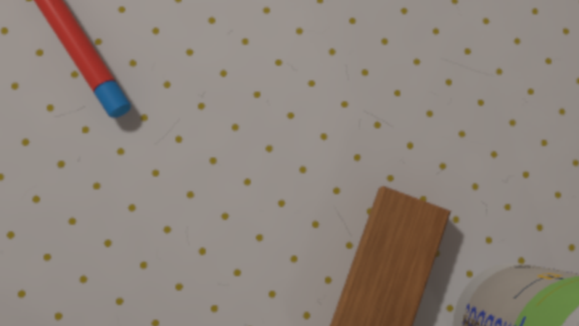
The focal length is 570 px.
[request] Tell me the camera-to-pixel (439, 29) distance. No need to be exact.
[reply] Pixel (439, 29) appears at a camera distance of 28 centimetres.
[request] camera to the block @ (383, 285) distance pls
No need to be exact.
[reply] The block @ (383, 285) appears at a camera distance of 25 centimetres.
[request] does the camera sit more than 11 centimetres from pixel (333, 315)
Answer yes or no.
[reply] yes
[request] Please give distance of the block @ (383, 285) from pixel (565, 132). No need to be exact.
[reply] Going straight from the block @ (383, 285) to pixel (565, 132) covers 12 centimetres.
